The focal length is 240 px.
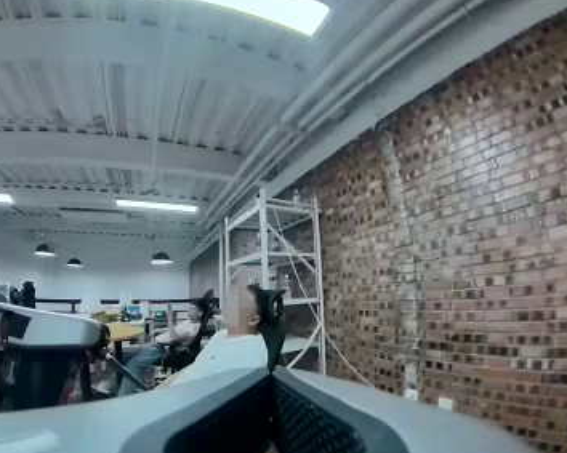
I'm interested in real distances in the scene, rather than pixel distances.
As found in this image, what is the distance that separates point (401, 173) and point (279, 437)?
1.819 meters

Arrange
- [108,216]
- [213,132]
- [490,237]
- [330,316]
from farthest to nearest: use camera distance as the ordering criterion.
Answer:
[108,216]
[213,132]
[330,316]
[490,237]

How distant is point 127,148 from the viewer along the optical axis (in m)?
2.551

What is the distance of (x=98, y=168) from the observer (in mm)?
2941

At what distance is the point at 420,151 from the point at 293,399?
1799 mm

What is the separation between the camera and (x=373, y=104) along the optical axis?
1882 mm

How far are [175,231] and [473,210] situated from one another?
4.381m

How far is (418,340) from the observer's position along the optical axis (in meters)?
1.329

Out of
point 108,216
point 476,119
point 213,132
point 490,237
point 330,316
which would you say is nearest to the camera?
point 490,237

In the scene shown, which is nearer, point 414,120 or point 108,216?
point 414,120

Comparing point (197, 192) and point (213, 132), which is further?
point (197, 192)

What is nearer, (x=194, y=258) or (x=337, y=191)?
(x=337, y=191)

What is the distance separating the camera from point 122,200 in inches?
122.42

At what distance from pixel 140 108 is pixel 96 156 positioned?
79.9 cm

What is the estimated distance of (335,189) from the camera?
220.9 centimetres

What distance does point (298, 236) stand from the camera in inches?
102.80

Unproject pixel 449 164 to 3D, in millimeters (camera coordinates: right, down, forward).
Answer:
(1012, -399, 1327)

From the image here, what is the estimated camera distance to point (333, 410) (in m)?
0.065

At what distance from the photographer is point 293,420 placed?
0.079m

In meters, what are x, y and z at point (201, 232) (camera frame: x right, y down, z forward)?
(-1.576, 0.107, 4.483)

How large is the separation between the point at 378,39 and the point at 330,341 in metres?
2.422

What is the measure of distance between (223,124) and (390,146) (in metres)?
1.813

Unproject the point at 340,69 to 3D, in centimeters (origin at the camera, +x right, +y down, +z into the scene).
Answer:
(40.1, -110.5, 155.5)
